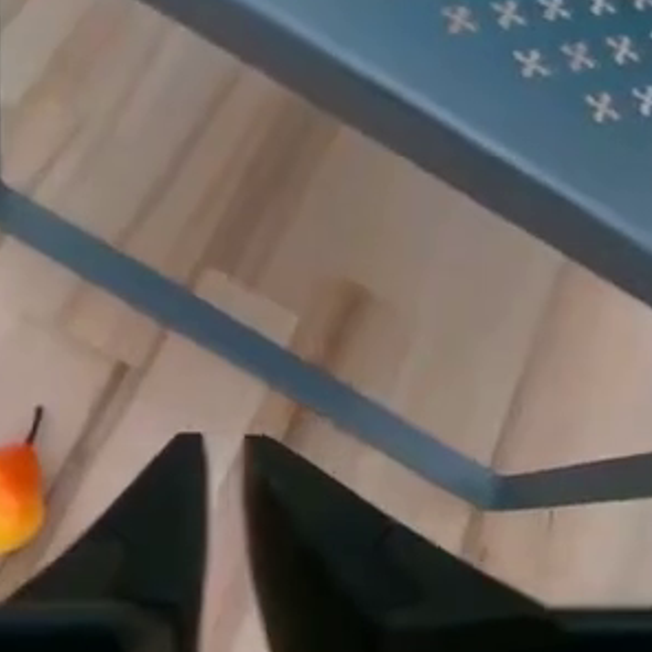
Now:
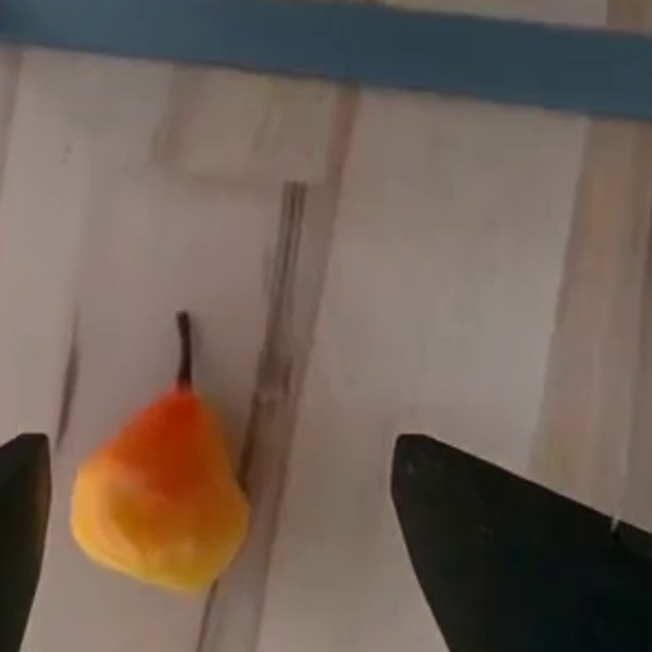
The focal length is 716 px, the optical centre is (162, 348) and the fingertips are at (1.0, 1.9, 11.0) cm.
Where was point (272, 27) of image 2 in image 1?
[138, 280]
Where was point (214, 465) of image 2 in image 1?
[35, 487]
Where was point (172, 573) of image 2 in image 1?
out of view
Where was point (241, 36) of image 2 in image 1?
[121, 278]
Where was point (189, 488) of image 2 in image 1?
[20, 491]
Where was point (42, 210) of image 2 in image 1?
out of view
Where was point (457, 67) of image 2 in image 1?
[217, 337]
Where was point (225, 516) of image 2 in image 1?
[33, 512]
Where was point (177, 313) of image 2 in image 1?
[37, 405]
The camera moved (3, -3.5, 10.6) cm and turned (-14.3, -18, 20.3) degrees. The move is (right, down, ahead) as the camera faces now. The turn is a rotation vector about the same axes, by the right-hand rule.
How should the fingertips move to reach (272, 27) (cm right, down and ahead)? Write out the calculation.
Same point in image 1: (138, 280)
Lens distortion: small
Without the rotation = (138, 280) rotated by (14.3, 18, -20.3) degrees = (311, 60)
Disparity in x = 311 - 272 = 39 px
Pixels from centre = 311 - 162 = 149 px
Depth = (focal length × move right - pixels from centre × move ahead) / disparity = (716 × 3 - 149 × 10.6) / 39 = (2148 - 1579.4) / 39 = 568.6 / 39 = 14.6 cm
Right of the camera = (x - centre x) × depth / focal length = (272 - 162) × 14.6 / 716 = 2.2 cm
Down from the camera = (y - centre y) × depth / focal length = (27 - 348) × 14.6 / 716 = -6.5 cm
Offset = (right, down, depth) - fingertips = (2.2, -6.5, 14.6) - (1.0, 1.9, 11.0) = (1.2, -8.4, 3.6) cm
Between the fingers? no
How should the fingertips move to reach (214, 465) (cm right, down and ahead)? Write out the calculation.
Same point in image 1: (35, 487)
Lens distortion: small
Without the rotation = (35, 487) rotated by (14.3, 18, -20.3) degrees = (282, 304)
Disparity in y = 304 - 465 = -161 px
Pixels from centre = 304 - 348 = -44 px
Depth = (focal length × move down - pixels from centre × move ahead) / disparity = (716 × (-3.5) - (-44) × 10.6) / (-161) = (-2506 - (-466.4)) / (-161) = -2039.6 / (-161) = 12.7 cm
Right of the camera = (x - centre x) × depth / focal length = (214 - 162) × 12.7 / 716 = 0.9 cm
Down from the camera = (y - centre y) × depth / focal length = (465 - 348) × 12.7 / 716 = 2.1 cm
Offset = (right, down, depth) - fingertips = (0.9, 2.1, 12.7) - (1.0, 1.9, 11.0) = (-0.1, 0.2, 1.7) cm
Between the fingers? no
